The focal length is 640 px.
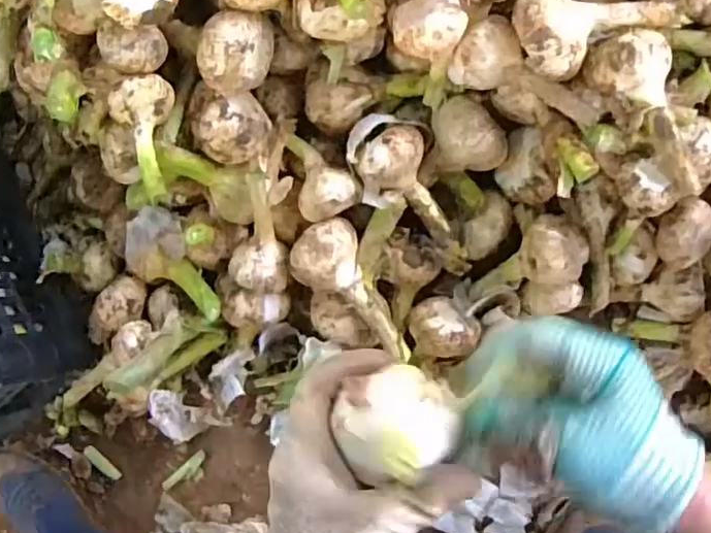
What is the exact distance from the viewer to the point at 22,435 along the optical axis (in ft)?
1.871

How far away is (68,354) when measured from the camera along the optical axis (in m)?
0.548

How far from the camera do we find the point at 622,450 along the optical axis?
0.795 ft

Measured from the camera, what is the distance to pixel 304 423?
0.290 meters

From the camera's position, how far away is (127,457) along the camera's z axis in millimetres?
563

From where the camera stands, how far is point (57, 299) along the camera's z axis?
0.549m

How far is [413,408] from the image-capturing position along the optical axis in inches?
10.88

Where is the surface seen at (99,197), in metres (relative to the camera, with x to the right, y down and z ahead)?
(-0.223, -0.058, 0.516)

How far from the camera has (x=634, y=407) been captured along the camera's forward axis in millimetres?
250

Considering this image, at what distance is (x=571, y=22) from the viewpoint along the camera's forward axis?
358mm
